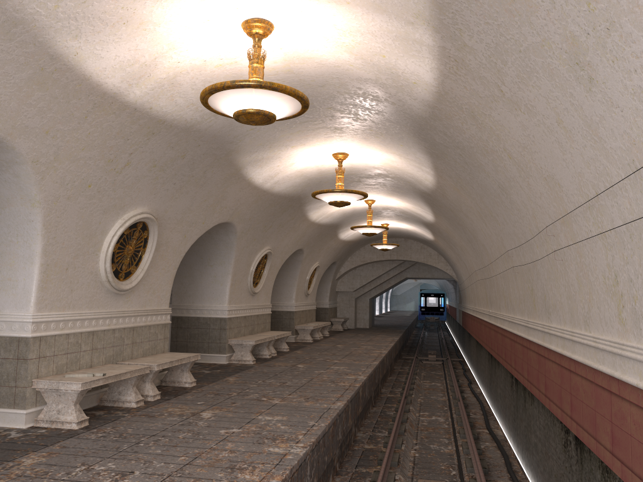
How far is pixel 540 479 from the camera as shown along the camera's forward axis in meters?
7.09

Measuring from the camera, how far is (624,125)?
9.50 feet

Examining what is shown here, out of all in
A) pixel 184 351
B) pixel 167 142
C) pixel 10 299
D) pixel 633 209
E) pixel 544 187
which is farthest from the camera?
pixel 184 351

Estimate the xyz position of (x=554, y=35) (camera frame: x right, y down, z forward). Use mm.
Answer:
(1275, -1127, 3052)

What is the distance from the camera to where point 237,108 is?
16.4 feet

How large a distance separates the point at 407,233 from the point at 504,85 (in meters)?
17.4

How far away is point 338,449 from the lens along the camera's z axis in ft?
26.8

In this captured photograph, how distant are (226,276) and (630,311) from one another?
9.39 meters

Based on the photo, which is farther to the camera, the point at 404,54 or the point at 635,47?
the point at 404,54

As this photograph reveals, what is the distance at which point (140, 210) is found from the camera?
763cm

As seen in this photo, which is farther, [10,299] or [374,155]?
[374,155]

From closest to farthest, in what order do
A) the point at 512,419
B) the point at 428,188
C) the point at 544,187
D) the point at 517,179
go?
the point at 544,187 < the point at 517,179 < the point at 512,419 < the point at 428,188

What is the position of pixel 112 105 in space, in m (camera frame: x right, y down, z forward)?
(-2.17, -1.41, 5.78)

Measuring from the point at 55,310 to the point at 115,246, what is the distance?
1235 millimetres

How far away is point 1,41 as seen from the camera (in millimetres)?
4317

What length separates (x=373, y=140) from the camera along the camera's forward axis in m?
8.80

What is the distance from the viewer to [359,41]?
17.1 ft

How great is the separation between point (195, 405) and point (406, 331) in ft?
65.2

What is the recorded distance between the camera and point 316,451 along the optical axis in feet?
19.2

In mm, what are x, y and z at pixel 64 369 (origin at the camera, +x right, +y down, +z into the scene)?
(-3080, 1549, 6686)

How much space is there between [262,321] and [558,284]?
9936 millimetres

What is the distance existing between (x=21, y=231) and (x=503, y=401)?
885 cm

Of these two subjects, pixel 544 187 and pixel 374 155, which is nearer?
pixel 544 187
